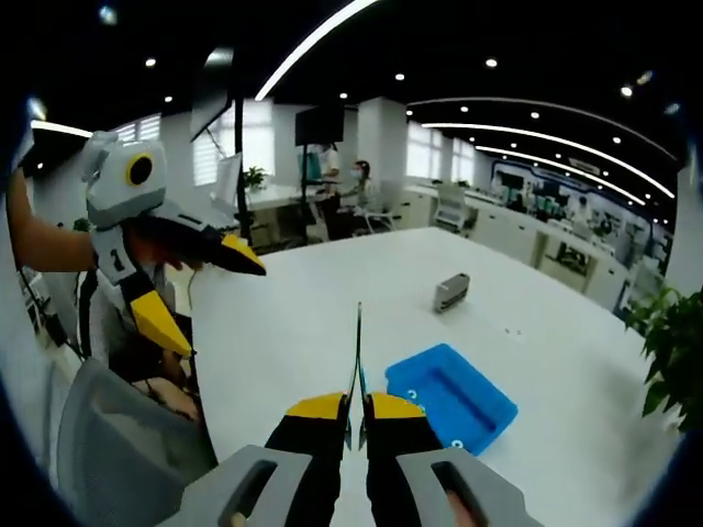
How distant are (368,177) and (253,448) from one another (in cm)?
239.4

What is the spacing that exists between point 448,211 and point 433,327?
273.4 cm

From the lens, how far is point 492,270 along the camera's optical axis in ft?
2.394

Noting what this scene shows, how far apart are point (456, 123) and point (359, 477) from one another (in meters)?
5.831

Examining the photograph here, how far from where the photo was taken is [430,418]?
273mm

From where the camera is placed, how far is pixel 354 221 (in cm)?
238.0

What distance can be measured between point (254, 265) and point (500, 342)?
47.4cm

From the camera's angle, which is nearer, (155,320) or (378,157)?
(155,320)

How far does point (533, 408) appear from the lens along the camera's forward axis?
0.256 m

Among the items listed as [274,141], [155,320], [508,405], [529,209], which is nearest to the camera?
[155,320]

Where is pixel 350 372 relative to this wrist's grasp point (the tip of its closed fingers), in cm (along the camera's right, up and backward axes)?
(-0.9, -8.4, -22.7)

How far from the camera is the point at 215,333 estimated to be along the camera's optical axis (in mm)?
406

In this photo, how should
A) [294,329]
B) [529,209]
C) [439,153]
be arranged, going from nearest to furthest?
[294,329], [529,209], [439,153]

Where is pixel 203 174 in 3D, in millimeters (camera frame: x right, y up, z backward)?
(-2685, 1924, -3184)

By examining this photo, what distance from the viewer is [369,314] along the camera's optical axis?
493 millimetres

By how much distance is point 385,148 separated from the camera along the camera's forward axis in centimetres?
368.4

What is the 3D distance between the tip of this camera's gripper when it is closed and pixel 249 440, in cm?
22.8

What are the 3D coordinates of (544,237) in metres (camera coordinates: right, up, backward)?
(2.360, 0.547, -2.137)

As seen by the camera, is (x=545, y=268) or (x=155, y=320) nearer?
(x=155, y=320)

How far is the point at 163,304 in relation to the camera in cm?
12.9

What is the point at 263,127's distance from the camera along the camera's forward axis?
133.06 inches

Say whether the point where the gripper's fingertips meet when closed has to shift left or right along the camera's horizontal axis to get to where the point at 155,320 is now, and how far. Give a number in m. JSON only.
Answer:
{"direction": "left", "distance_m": 0.145}

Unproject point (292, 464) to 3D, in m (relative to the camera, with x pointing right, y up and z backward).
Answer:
(-0.017, -0.050, -0.047)

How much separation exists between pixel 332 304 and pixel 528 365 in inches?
17.65

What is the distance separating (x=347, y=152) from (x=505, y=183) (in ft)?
12.160

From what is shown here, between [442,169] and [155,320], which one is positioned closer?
[155,320]

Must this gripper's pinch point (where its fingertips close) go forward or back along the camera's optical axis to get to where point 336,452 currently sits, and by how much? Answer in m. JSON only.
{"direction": "back", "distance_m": 0.069}
